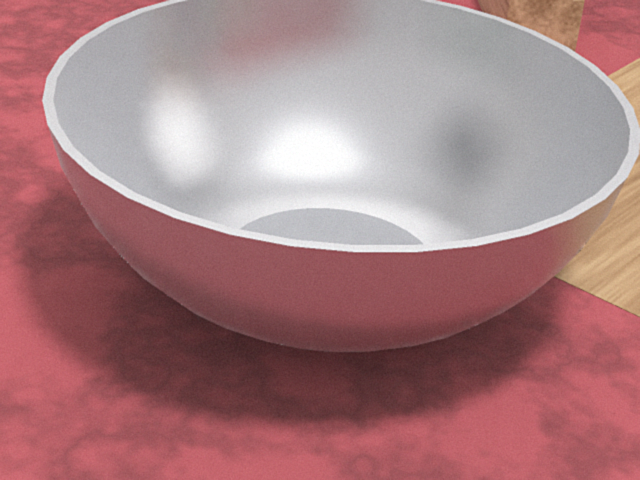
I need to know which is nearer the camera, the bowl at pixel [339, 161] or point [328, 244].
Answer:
Point [328, 244].
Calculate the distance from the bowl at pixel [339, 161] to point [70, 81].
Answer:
About 108 millimetres.
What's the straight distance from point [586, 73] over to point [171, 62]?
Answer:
About 140 millimetres.
